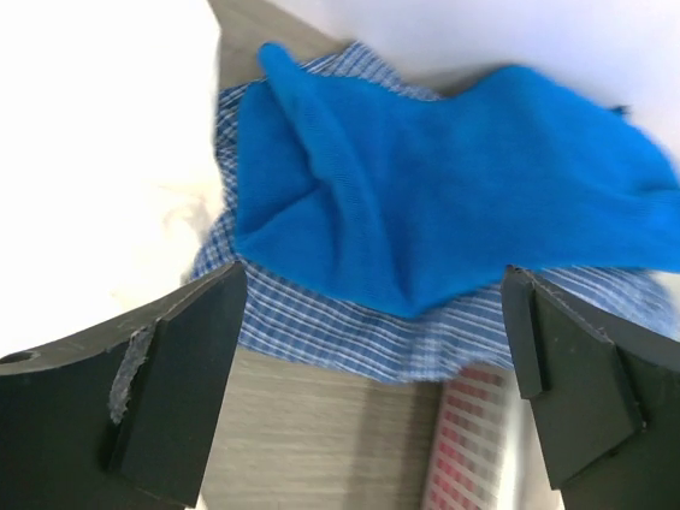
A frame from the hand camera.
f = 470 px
sideways offset of the blue shirt at (478, 173) from fingertips:
Right: 55 mm
the blue-checked shirt at (358, 342) distance from fingertips:
112 mm
the blue shirt at (478, 173) axial distance ahead of gripper:
106 mm
